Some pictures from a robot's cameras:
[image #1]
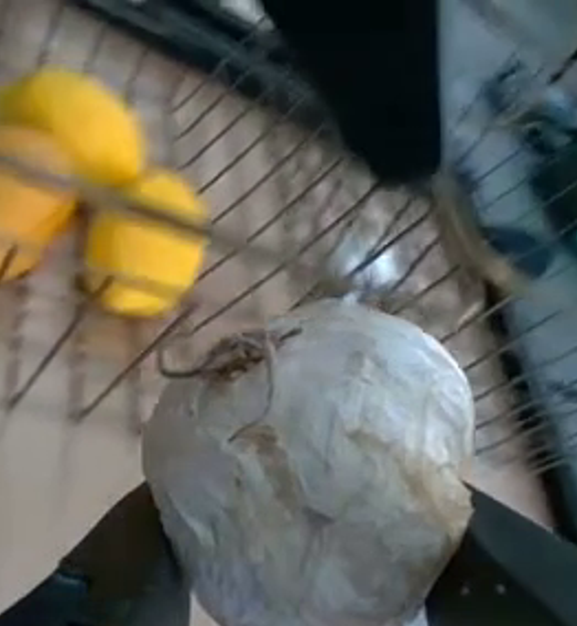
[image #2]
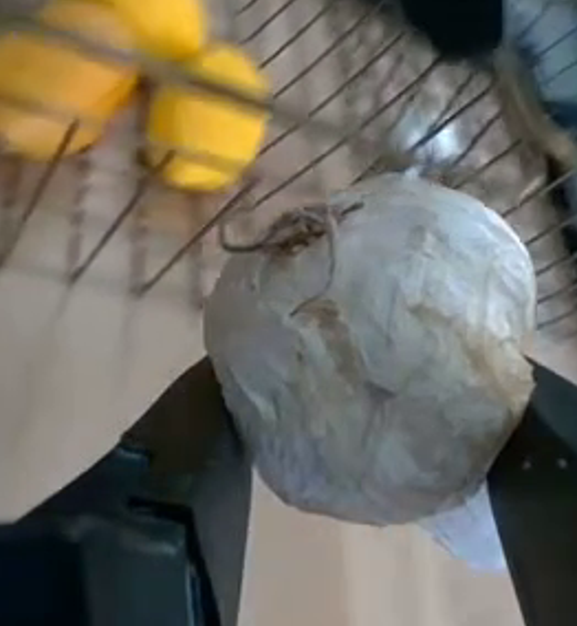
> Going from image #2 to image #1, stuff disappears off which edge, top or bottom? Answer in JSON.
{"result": "bottom"}
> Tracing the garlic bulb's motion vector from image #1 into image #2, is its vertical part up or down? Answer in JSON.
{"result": "up"}
